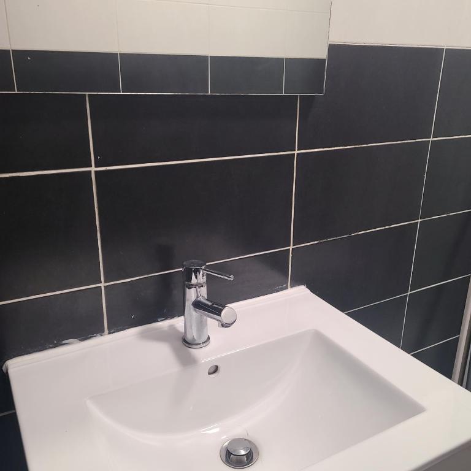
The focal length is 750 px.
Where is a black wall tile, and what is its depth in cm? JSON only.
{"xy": [189, 126], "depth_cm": 131.5}
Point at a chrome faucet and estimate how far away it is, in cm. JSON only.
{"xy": [202, 305], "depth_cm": 129.3}
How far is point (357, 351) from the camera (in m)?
1.324
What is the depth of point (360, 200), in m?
1.578
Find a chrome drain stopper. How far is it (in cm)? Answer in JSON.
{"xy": [239, 453], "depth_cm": 124.7}
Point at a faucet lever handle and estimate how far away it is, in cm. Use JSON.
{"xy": [218, 274], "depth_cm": 130.7}
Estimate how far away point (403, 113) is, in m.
1.570
